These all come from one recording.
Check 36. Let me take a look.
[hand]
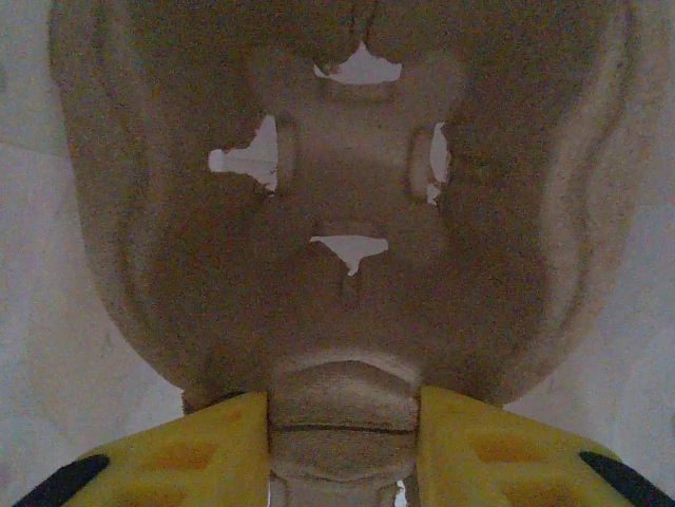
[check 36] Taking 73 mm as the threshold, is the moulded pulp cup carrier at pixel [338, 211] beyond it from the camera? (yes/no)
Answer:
yes
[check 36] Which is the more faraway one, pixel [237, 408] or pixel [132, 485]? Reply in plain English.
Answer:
Pixel [237, 408] is further.
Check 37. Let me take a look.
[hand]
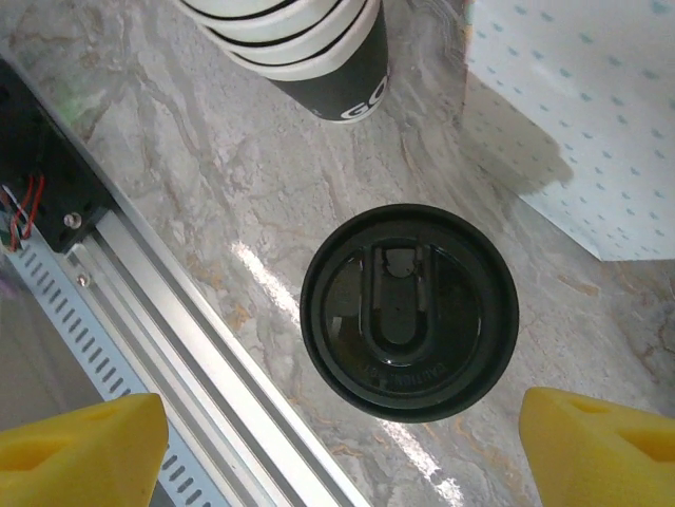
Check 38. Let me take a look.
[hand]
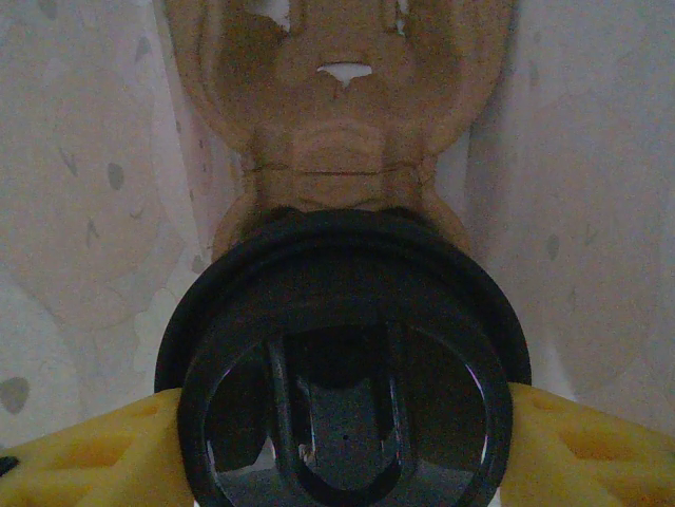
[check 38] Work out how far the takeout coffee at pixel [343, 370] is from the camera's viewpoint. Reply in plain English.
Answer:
Depth: 76 mm.
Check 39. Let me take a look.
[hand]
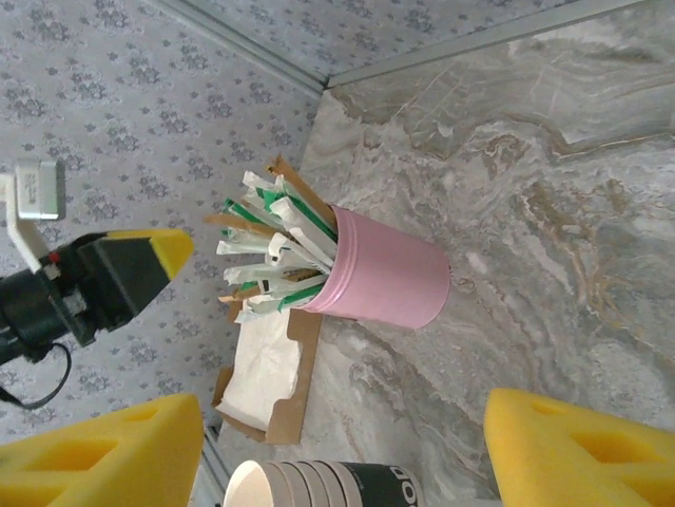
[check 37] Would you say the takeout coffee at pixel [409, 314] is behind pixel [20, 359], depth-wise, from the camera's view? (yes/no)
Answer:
no
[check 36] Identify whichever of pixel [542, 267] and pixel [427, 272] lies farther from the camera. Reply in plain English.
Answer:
I'd go with pixel [427, 272].
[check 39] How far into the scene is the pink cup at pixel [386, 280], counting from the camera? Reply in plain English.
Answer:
About 393 mm.
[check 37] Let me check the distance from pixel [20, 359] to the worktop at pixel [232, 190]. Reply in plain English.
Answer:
approx 261 mm
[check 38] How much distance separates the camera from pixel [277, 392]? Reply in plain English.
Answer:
Maybe 75 mm.
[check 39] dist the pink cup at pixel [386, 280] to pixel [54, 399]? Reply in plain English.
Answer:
The distance is about 618 mm.
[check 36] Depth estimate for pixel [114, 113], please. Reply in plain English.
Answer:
It's roughly 74 mm from the lens.
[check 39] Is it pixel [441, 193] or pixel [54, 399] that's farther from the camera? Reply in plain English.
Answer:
Pixel [54, 399].
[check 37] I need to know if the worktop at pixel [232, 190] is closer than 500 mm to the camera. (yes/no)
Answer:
yes
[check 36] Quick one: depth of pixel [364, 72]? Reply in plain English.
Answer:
It's 116 mm away.
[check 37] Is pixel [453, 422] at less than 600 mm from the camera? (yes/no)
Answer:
yes
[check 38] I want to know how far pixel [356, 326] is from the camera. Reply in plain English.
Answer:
Somewhere near 75 mm.
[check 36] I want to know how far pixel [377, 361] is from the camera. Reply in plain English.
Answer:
Close to 91 mm.
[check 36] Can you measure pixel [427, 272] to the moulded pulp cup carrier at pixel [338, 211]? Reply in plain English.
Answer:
Around 33 mm.
